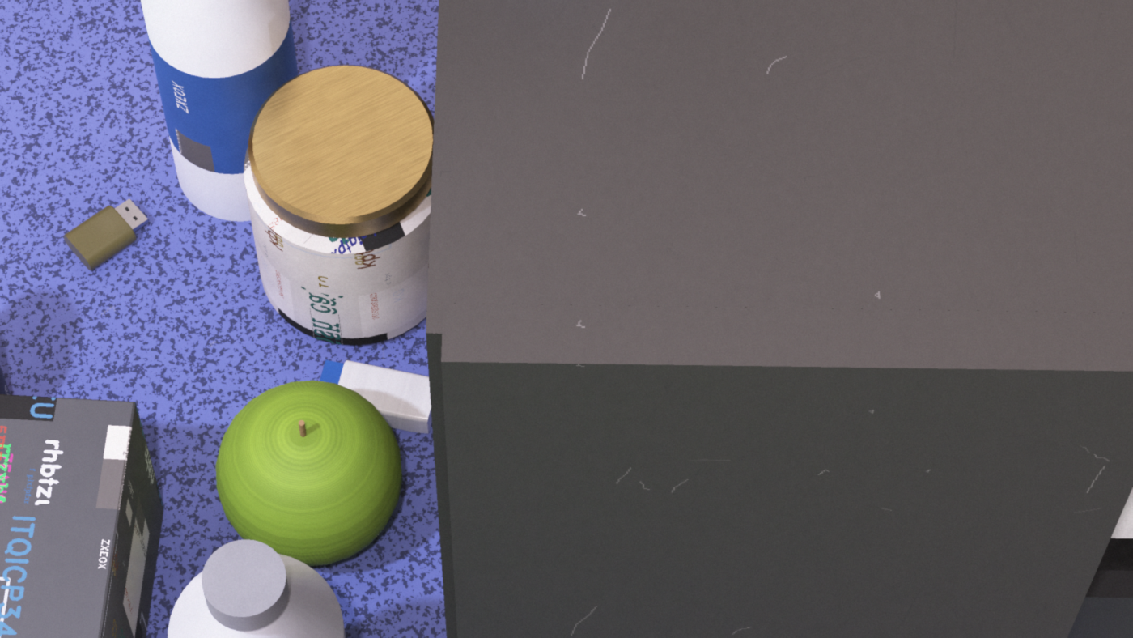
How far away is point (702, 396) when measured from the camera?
605 mm

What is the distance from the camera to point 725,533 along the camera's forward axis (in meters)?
0.667

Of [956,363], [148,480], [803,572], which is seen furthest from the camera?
[148,480]

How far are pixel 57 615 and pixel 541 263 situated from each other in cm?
50.1

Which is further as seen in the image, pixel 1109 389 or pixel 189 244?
pixel 189 244

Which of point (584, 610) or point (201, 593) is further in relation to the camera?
point (201, 593)

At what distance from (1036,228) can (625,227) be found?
9.0 centimetres

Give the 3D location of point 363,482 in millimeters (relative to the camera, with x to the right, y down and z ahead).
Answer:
(-82, 66, 1126)

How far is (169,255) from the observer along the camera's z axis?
124.6 centimetres

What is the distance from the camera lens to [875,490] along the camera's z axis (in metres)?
0.646

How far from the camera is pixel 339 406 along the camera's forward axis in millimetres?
1136

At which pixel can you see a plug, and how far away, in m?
[387, 392], 1.197 m

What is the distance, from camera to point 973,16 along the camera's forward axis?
638mm

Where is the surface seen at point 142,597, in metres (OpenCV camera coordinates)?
(-0.173, 0.114, 1.142)

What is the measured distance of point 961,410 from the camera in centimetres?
61.0

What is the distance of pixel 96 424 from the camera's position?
109.3 cm

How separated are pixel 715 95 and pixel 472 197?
0.199ft

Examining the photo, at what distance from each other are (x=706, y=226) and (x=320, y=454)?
0.532m
